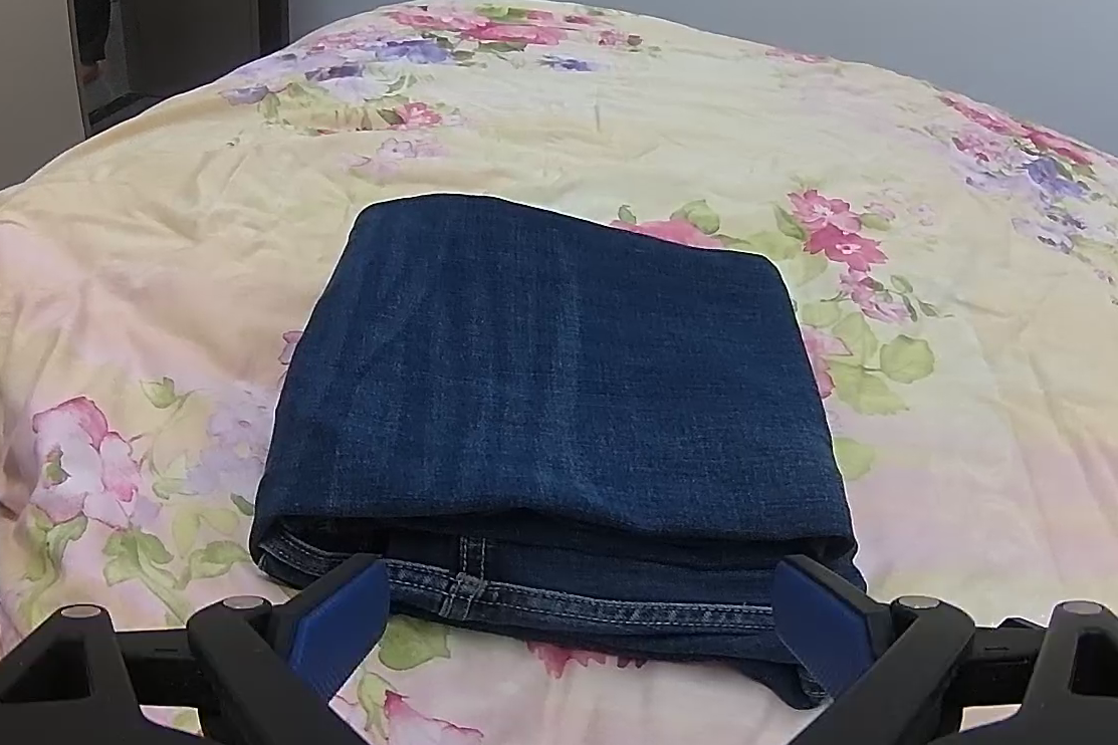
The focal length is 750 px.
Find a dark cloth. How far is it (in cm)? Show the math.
Position in the image: (573, 426)
Edges: (290, 365), (844, 496)
Size in the image = √((844 - 290)² + (496 - 365)²) = 569 px
True size ≈ 24.9 cm
Distance from the camera = focal length · true size / size in the image = 750 · 24.9 / 569 = 32.8 cm
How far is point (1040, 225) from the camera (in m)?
0.69
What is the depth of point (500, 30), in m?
0.96
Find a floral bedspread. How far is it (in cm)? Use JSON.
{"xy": [1075, 381], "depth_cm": 47.7}
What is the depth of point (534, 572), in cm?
28.3
